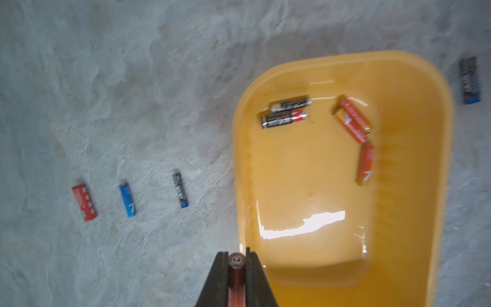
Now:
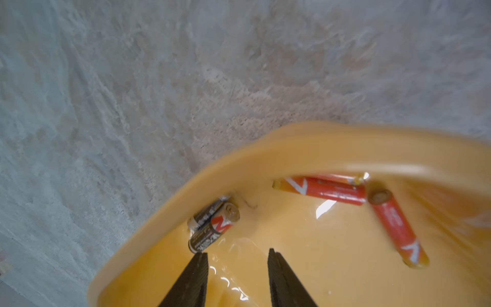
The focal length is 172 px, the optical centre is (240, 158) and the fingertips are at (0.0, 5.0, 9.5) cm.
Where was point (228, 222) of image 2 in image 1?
[303, 116]
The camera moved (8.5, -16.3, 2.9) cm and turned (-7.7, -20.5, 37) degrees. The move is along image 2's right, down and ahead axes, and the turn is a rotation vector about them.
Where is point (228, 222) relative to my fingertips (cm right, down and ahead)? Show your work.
Same point in image 1: (303, 116)
Lens distortion: small
With the camera's turn undone = (303, 116) rotated by (7.7, 20.5, -37) degrees = (328, 21)
Disparity in y = 21 - 222 = -201 px
Pixels from centre = 21 - 158 = -137 px
Depth = (focal length * move down - pixels from centre * move ahead) / disparity = (172 * (-16.3) - (-137) * 2.9) / (-201) = (-2803.6 - (-397.3)) / (-201) = -2406.3 / (-201) = 12.0 cm
Right of the camera ≈ -0.8 cm
Down from the camera ≈ 4.1 cm
From the fingertips = (right, down, depth) - fingertips = (-0.8, 4.1, 12.0) - (0.0, 5.0, 9.5) = (-0.8, -0.9, 2.5) cm
Between the fingers? no
